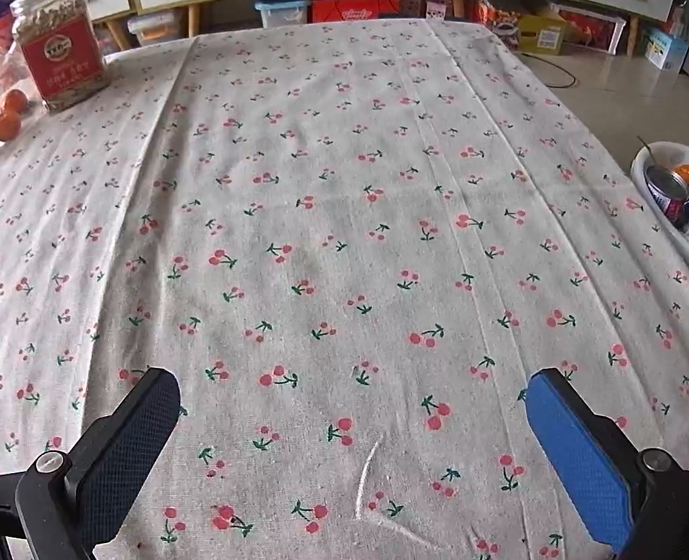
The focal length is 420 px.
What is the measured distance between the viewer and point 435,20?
0.464 meters

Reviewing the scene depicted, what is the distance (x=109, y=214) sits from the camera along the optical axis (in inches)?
10.51

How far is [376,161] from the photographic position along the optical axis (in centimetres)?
29.6

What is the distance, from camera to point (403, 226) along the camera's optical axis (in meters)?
0.258

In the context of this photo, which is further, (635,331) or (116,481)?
(635,331)

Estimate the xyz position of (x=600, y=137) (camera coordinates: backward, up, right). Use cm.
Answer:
(-86.6, 35.2, 65.0)

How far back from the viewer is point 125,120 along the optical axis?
1.117 ft

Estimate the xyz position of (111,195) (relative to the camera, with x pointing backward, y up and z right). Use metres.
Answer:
(-0.278, 0.062, -0.179)

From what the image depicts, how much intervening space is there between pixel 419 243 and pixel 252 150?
0.501 feet

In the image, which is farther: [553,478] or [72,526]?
[553,478]

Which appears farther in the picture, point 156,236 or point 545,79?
point 545,79

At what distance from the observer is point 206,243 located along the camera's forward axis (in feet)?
0.829

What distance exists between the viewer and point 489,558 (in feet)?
0.472

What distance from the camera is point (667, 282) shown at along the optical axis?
231mm

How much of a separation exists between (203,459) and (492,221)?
0.722 feet

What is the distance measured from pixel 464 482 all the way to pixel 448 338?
7.5cm

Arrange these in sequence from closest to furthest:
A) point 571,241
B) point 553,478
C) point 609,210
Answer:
point 553,478, point 571,241, point 609,210

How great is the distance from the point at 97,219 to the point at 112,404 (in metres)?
0.145

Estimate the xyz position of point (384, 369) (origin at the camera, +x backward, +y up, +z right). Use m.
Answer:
(-0.202, -0.044, 0.020)

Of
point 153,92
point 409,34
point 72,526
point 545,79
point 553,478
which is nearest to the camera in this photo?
point 72,526

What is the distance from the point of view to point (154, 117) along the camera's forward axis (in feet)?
1.104

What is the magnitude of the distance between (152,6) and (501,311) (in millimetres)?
1271

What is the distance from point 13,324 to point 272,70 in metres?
0.336
